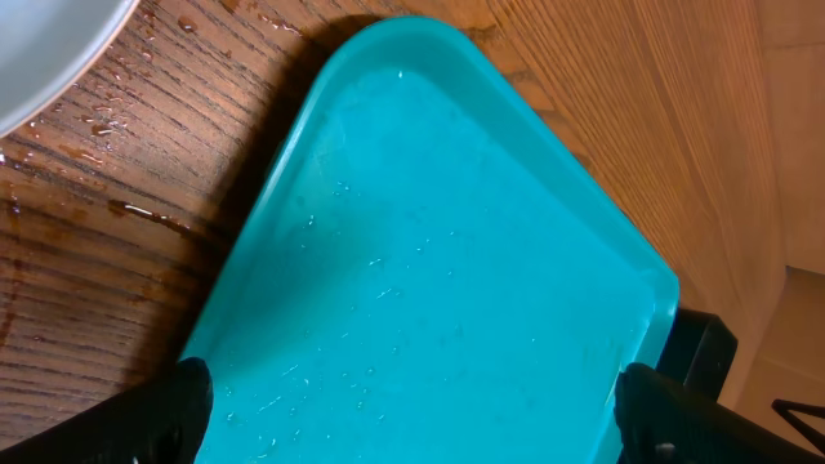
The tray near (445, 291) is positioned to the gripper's right.
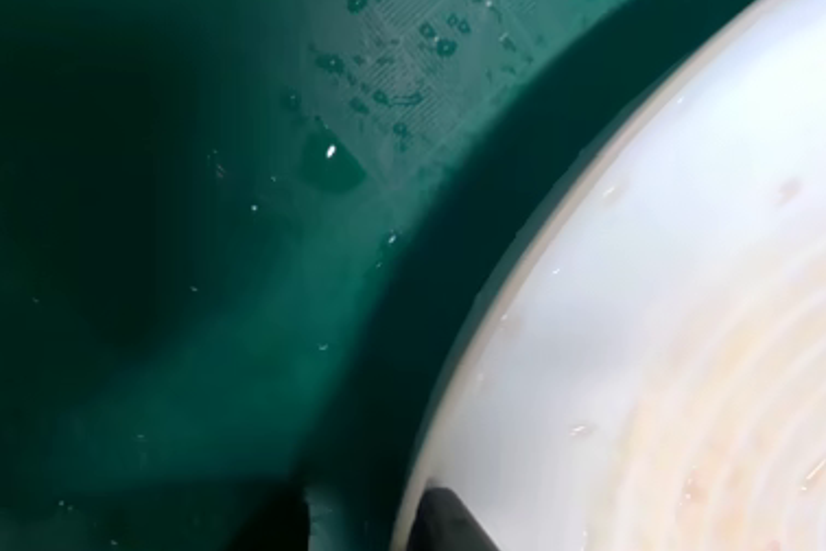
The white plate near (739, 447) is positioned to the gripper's right.
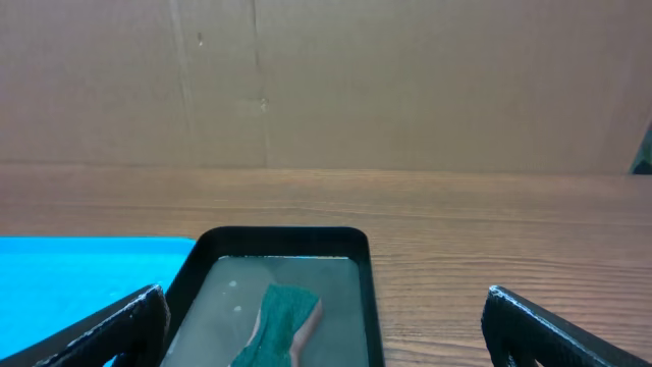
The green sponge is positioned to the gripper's left.
